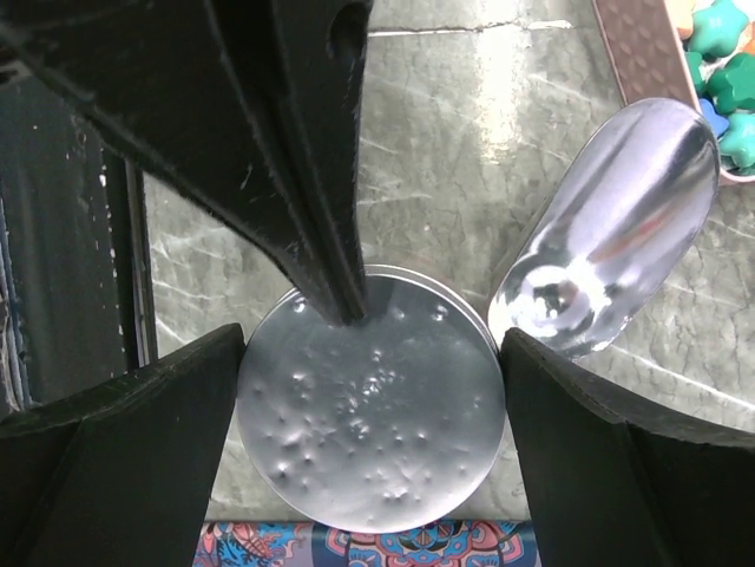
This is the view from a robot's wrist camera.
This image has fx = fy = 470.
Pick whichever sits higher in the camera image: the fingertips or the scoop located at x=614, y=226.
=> The scoop located at x=614, y=226.
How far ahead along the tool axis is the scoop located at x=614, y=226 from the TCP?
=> 4.4 centimeters.
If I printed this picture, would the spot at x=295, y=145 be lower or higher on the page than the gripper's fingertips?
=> Higher.
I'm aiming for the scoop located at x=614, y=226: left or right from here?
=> Right.
